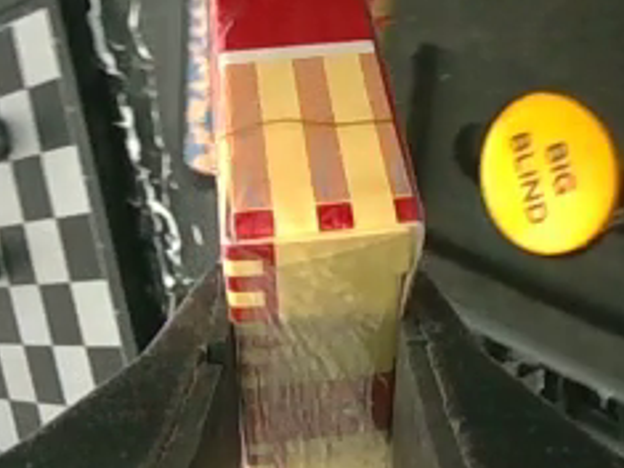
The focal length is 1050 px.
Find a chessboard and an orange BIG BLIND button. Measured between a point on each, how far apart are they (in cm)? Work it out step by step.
Chessboard: pixel (22, 344), depth ≈ 61.6 cm
Orange BIG BLIND button: pixel (548, 155), depth ≈ 31.3 cm
Difference in the image plane ≈ 27.3 cm
Depth difference = 61.6 - 31.3 = 30.3 cm
Straight-line distance = √(difference in the image plane² + depth difference²) = √(27.3² + 30.3²) = 40.8 cm
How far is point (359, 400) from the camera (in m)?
0.129
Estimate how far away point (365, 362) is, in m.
0.125
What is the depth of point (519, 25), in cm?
29.6
